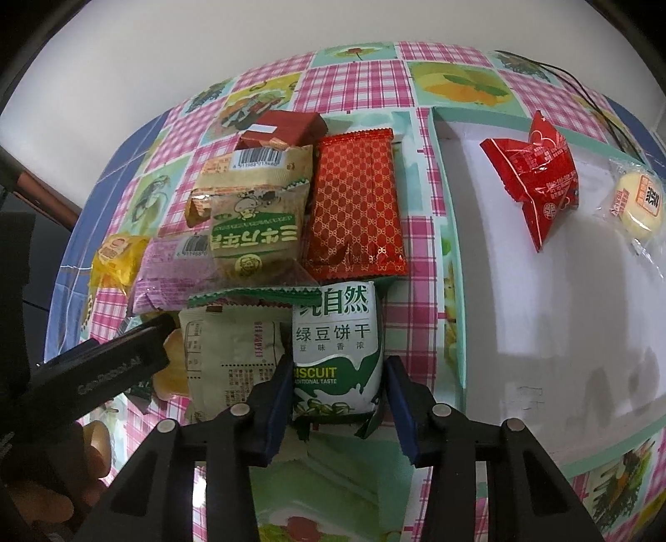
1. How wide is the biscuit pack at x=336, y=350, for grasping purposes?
About 39 millimetres.
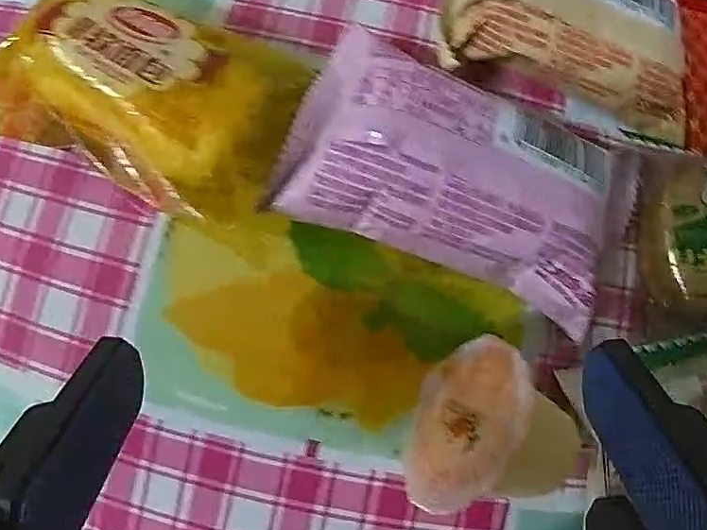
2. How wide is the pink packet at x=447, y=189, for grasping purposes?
About 48 millimetres.
